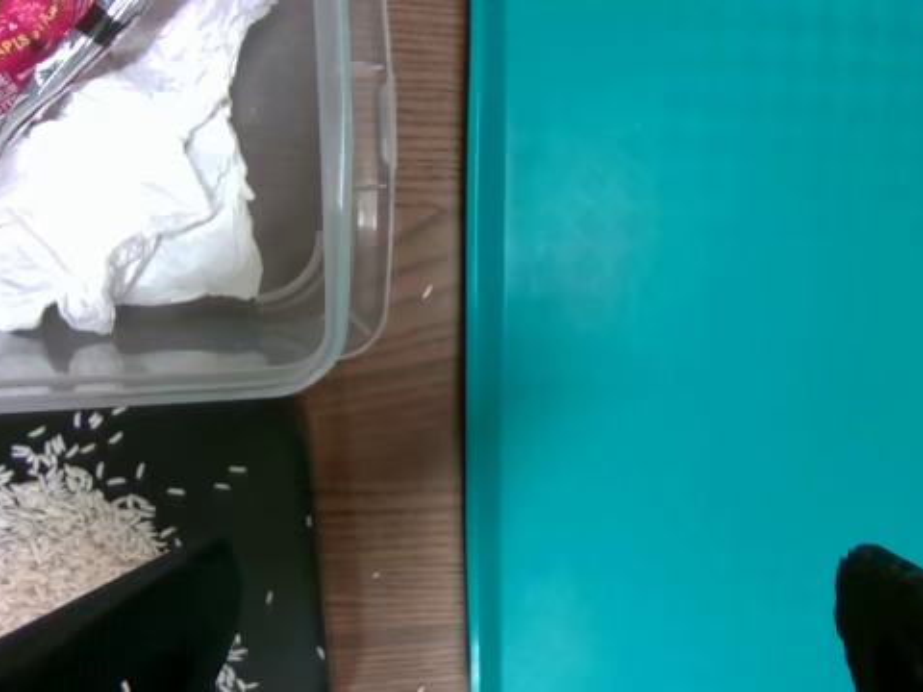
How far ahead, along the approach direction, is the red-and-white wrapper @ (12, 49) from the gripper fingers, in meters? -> 0.158 meters
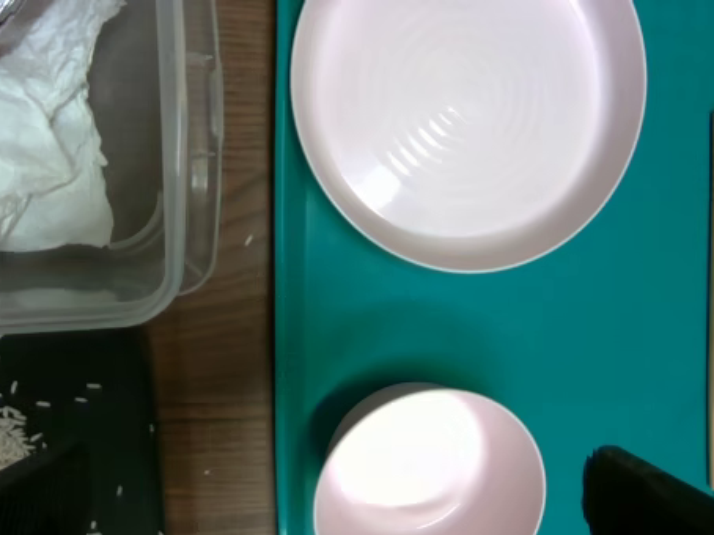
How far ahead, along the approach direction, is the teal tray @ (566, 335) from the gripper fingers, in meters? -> 0.190 meters
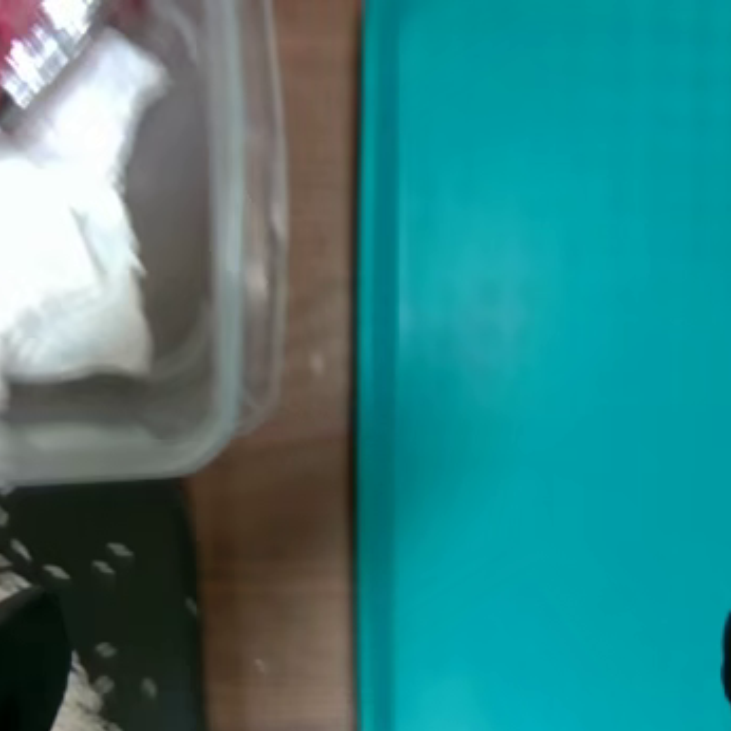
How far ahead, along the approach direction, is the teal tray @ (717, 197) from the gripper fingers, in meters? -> 0.226 meters
